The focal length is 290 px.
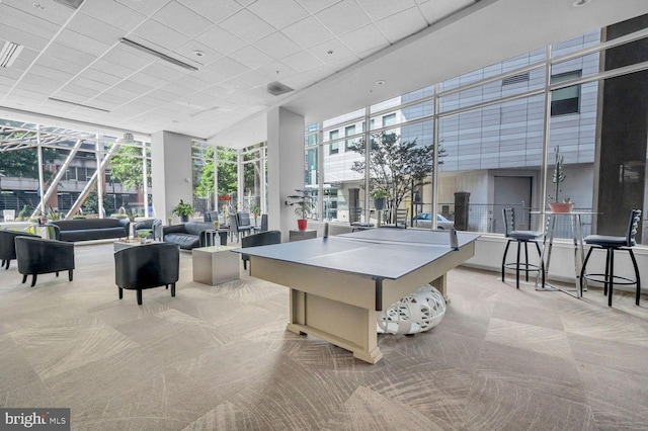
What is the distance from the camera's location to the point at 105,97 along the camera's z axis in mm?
6559

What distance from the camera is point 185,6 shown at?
354 cm

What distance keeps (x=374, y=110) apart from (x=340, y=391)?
645 cm

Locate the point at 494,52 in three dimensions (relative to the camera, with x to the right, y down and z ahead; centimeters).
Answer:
(255, -244, 438)

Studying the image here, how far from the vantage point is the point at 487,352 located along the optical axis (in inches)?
96.0

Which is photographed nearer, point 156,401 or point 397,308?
point 156,401

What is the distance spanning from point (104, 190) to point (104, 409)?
10318mm

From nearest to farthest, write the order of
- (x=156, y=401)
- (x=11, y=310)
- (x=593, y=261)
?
(x=156, y=401), (x=11, y=310), (x=593, y=261)

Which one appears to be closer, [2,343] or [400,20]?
[2,343]

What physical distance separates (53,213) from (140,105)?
13.1ft

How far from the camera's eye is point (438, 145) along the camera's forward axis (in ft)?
19.7

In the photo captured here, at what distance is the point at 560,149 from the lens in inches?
185

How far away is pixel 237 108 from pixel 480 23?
557cm

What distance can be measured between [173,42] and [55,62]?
236 centimetres

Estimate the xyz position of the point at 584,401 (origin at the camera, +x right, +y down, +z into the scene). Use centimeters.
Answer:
(163, 116, 183)

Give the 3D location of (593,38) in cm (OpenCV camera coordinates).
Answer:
(394, -258, 428)

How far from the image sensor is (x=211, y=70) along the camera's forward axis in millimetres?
5262

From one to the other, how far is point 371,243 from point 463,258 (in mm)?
949

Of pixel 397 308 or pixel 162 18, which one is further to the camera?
pixel 162 18

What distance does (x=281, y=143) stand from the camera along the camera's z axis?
6930 millimetres

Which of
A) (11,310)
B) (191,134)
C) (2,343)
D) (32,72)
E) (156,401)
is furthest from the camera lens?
(191,134)

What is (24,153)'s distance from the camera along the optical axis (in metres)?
8.48

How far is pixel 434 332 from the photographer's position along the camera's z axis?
2814 millimetres
